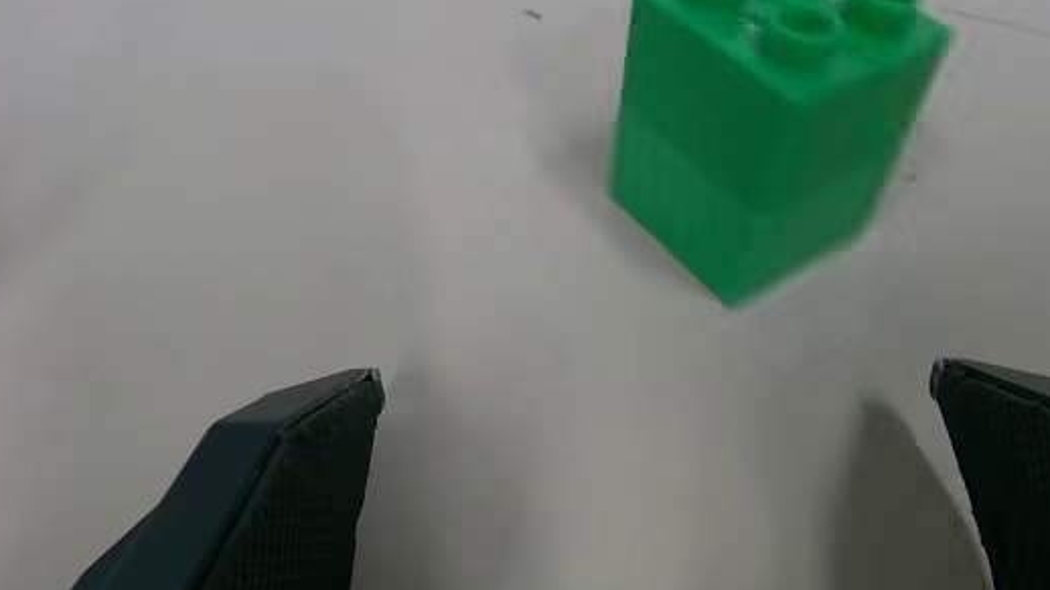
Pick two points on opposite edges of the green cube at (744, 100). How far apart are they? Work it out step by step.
True size ≈ 4.2 cm
Endpoints: (629, 43), (886, 172)
Size in the image = √((886 − 629)² + (172 − 43)²) = 288 px
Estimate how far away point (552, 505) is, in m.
0.098
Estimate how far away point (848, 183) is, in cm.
11.5
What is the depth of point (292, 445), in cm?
7.3
